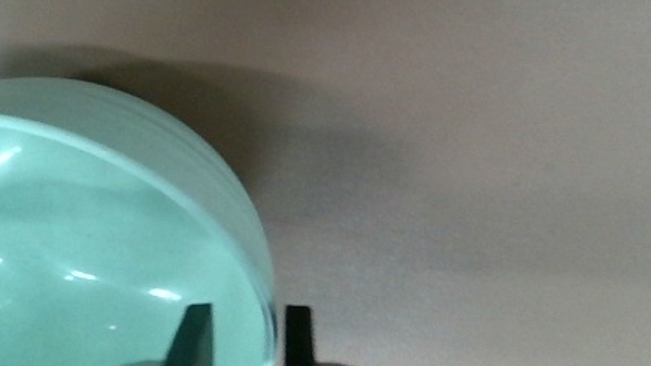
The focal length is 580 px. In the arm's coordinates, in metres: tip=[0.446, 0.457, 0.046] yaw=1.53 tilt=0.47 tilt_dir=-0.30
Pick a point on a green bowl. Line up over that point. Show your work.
Green bowl: pixel (15, 248)
Going straight down, the gripper lands at: (260, 295)
Error right in the picture ≈ -0.090 m
Error up in the picture ≈ -0.006 m, ignoring height (the point only appears above the landing spot because of the viewpoint)
Picture right, in the arm's axes = (cos(yaw), sin(yaw)) = (cos(1.53), sin(1.53)) = (0.041, 0.999)
Picture up, in the arm's axes = (-sin(yaw), cos(yaw)) = (-0.999, 0.041)
Move = error right × picture right + error up × picture up = -0.090 × (0.041, 0.999) + (-0.006) × (-0.999, 0.041) = (0.002, -0.090) m
New position = tip + move = (0.446, 0.457) + (0.002, -0.090) = (0.448, 0.367) m
Length of the move = √(0.002² + (-0.090)²) = 0.090 m
Already lined up (within 0.02 m)? 0.090 ≥ 0.02, so no
